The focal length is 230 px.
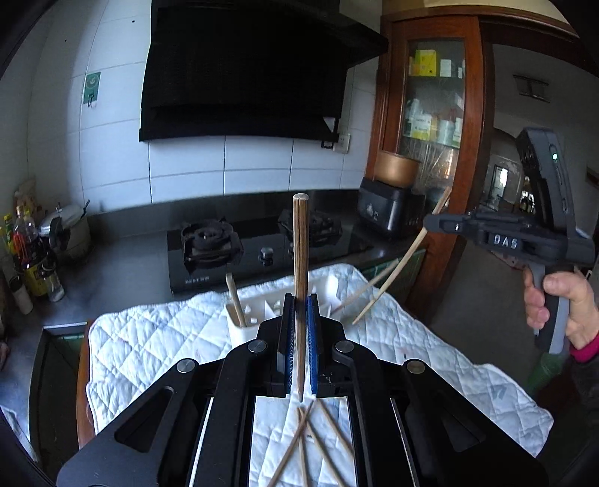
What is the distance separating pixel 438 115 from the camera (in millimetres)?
914

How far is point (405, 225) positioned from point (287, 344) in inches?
39.80

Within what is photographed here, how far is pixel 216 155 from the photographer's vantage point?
87.7 centimetres

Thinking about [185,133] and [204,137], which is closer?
[185,133]

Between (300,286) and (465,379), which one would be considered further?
(465,379)

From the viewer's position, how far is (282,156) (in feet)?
3.40

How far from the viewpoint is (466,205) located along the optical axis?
2.821 feet

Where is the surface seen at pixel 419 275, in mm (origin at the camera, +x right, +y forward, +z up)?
(633, 1130, -179)

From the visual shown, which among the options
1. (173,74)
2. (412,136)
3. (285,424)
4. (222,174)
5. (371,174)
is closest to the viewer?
(285,424)

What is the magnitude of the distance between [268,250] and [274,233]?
0.20 metres

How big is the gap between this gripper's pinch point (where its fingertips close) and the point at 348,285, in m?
0.51

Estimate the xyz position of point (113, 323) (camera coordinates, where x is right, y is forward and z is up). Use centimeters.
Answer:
(-42.0, 36.1, -18.0)

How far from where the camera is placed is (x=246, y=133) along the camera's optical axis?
837 millimetres

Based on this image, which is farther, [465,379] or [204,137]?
[204,137]

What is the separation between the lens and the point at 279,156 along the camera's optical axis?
1.03 m

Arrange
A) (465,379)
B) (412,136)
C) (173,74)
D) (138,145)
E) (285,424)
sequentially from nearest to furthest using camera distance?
(285,424) < (465,379) < (173,74) < (138,145) < (412,136)

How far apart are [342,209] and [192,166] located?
82.2 centimetres

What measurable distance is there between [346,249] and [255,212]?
1.510ft

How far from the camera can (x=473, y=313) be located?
165.9 centimetres

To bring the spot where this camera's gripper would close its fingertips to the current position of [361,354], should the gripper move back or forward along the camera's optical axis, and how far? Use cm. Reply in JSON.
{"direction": "back", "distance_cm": 5.7}

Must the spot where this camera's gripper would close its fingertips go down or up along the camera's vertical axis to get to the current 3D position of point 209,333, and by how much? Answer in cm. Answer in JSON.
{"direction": "down", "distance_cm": 14.8}

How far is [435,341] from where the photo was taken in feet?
1.42

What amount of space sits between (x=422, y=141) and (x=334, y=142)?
0.49m

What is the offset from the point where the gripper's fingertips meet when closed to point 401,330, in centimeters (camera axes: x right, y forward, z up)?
(22.8, 33.9, -16.7)

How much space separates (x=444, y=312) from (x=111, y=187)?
2.39 metres

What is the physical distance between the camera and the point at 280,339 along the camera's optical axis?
8.3 cm

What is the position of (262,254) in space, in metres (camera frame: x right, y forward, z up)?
(-0.127, 0.730, -0.040)
